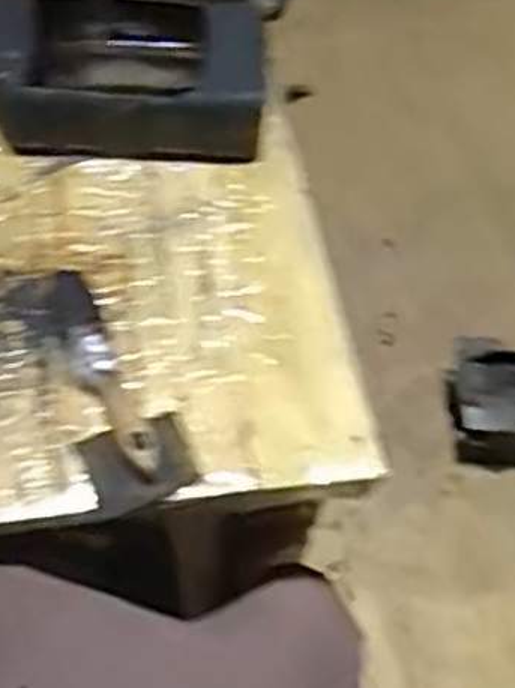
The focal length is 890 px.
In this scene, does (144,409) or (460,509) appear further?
(460,509)

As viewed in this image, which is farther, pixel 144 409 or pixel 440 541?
pixel 440 541

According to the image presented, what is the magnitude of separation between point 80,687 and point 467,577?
629 millimetres

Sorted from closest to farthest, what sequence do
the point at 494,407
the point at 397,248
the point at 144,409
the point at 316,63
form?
1. the point at 144,409
2. the point at 494,407
3. the point at 397,248
4. the point at 316,63

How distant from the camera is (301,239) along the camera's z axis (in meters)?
0.575

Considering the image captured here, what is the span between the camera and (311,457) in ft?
1.682

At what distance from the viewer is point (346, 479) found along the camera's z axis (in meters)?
0.509

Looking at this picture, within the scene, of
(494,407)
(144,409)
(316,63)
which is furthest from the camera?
(316,63)

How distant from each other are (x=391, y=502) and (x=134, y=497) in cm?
61.3

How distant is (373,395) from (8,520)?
69.3cm

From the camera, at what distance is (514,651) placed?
97.1 centimetres

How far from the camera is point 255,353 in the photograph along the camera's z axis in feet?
1.782

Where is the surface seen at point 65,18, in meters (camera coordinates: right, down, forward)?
(-0.139, -0.235, 0.616)

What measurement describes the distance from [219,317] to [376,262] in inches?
27.35

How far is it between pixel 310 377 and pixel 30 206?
218mm

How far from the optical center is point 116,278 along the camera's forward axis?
56.1cm

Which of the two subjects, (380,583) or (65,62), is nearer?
(65,62)

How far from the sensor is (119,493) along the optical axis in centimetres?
47.5

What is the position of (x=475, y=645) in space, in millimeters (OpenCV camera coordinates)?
(221, 305, 975)

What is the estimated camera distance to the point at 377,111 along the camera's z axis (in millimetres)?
1331

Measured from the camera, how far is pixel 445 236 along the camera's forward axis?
122.8 centimetres

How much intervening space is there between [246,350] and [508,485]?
0.615 metres

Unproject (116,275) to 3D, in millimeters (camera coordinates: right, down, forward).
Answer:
(-90, -44, 562)
